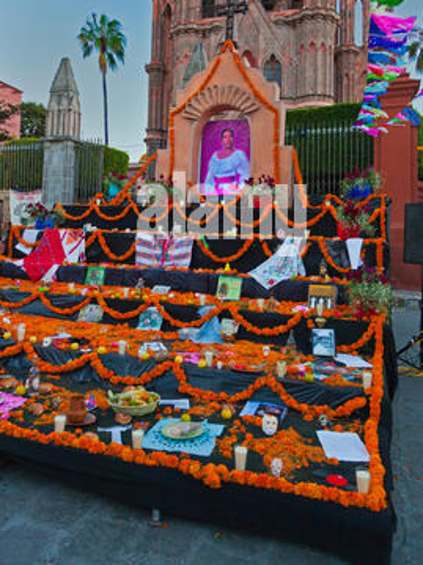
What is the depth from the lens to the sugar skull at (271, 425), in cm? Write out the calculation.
Edges: (269, 414), (269, 436)
True size parallel to the image plane: about 22.3 cm
Apparent size = 436 - 414 = 22 px
Focal length: about 470 px
Distance from the camera = focal length * true size / apparent size = 470 * 22.3 / 22 = 476.4 cm
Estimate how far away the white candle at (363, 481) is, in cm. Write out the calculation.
Edges: (362, 469), (362, 494)
True size parallel to the image plane: about 18.0 cm
Apparent size = 494 - 469 = 25 px
Distance from the camera = focal length * true size / apparent size = 470 * 18.0 / 25 = 338.4 cm
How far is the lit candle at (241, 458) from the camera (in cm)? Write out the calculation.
Edges: (241, 445), (239, 471)
True size parallel to the image plane: about 20.6 cm
Apparent size = sqrt((241 - 239)^2 + (471 - 445)^2) = 26 px
Distance from the camera = focal length * true size / apparent size = 470 * 20.6 / 26 = 372.4 cm
